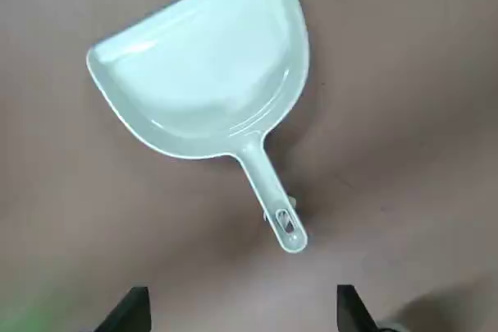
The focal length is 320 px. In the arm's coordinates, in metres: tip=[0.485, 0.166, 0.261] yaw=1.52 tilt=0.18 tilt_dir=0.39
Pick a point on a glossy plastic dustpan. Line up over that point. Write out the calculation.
Glossy plastic dustpan: pixel (203, 76)
Going straight down, the gripper lands at: (241, 163)
Offset right in the image ≈ -0.041 m
Offset up in the image ≈ 0.106 m
Image right, in the arm's axes = (cos(yaw), sin(yaw)) = (cos(1.52), sin(1.52)) = (0.051, 0.999)
Image up, in the arm's axes = (-sin(yaw), cos(yaw)) = (-0.999, 0.051)
Move = offset right × image right + offset up × image up = -0.041 × (0.051, 0.999) + 0.106 × (-0.999, 0.051) = (-0.108, -0.036) m
Target = tip + move = (0.485, 0.166) + (-0.108, -0.036) = (0.377, 0.130) m
Length of the move = √((-0.108)² + (-0.036)²) = 0.114 m
Lined up already (within 0.02 m)? 0.114 ≥ 0.02, so no
